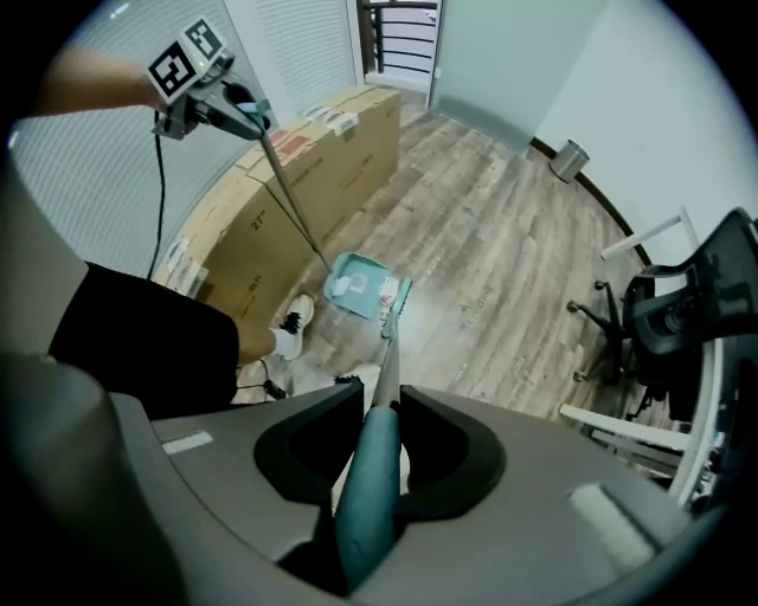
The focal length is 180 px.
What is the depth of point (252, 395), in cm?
70.9
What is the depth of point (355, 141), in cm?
53.3
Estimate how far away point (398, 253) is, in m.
0.819
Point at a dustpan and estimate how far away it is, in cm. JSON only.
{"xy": [359, 275], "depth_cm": 79.5}
